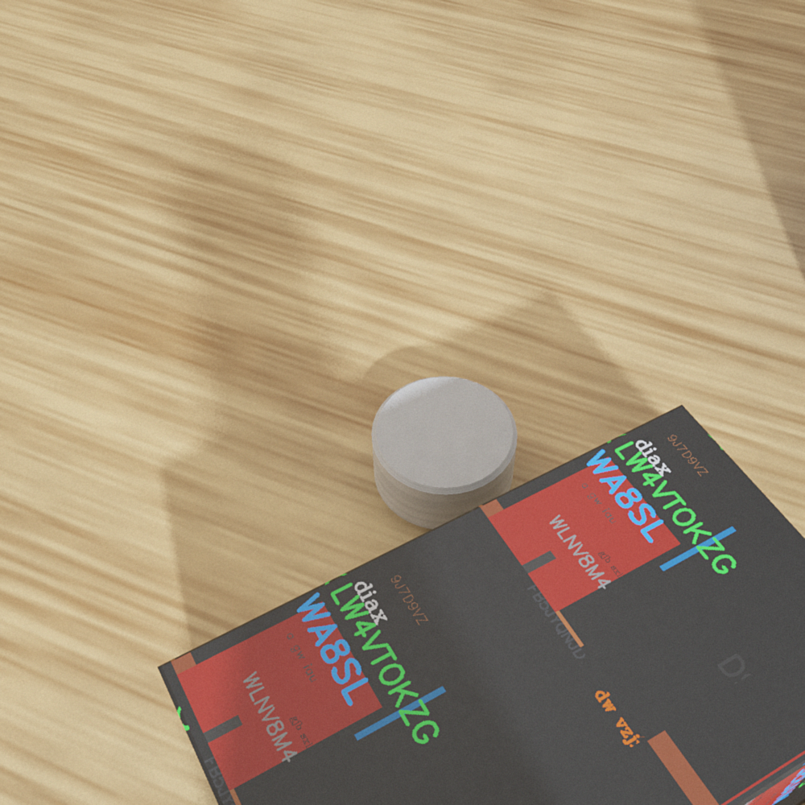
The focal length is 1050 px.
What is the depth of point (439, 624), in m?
0.200
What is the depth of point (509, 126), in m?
0.396
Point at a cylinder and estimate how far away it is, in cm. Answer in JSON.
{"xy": [442, 449], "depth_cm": 28.1}
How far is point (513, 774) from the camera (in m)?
0.183
